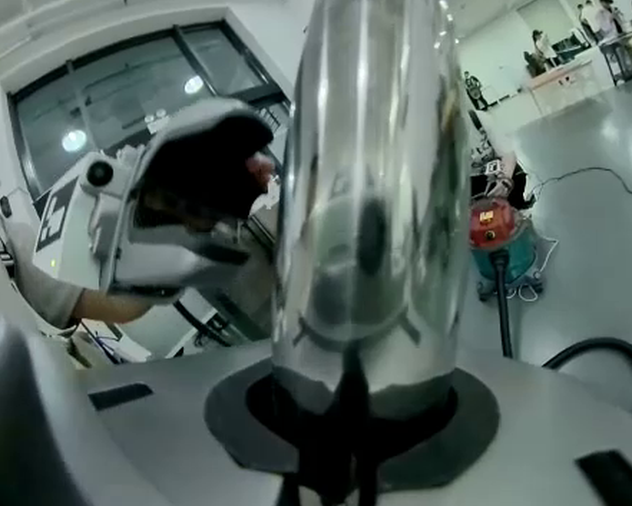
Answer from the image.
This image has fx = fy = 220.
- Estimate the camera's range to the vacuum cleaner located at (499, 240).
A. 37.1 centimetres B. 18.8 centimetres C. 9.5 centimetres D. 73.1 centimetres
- D
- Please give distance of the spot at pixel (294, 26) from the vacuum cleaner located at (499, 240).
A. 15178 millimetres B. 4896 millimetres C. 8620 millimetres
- B
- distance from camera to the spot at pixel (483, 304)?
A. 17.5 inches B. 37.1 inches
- B
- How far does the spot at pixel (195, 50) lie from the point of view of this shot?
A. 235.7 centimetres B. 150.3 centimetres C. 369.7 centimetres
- A
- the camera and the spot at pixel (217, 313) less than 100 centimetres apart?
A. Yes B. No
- B
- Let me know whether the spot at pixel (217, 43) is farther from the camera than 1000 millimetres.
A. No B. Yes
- B
